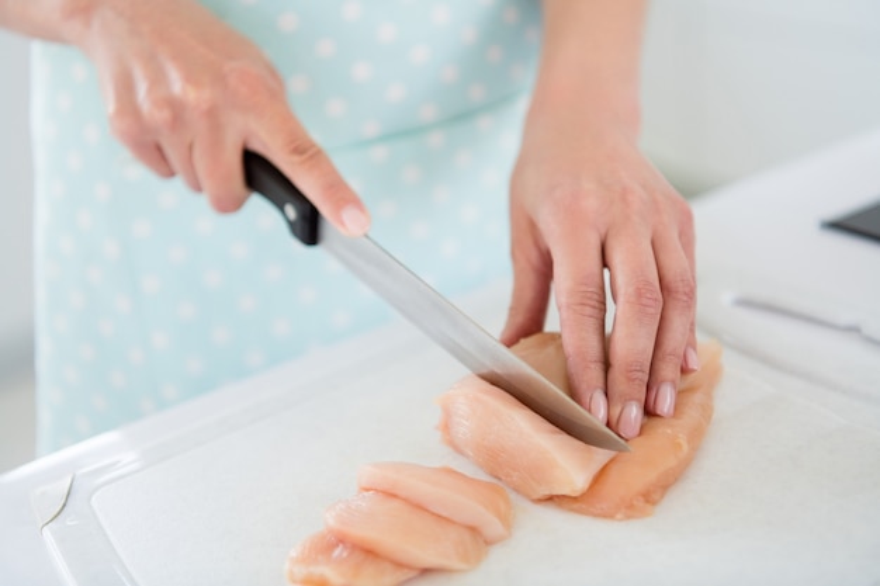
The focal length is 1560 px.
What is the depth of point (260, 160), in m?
0.83
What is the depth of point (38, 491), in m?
0.79
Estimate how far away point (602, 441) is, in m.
0.76
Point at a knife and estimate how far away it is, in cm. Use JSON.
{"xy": [428, 308], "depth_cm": 80.1}
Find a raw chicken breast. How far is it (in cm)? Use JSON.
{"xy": [655, 450], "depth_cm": 76.6}
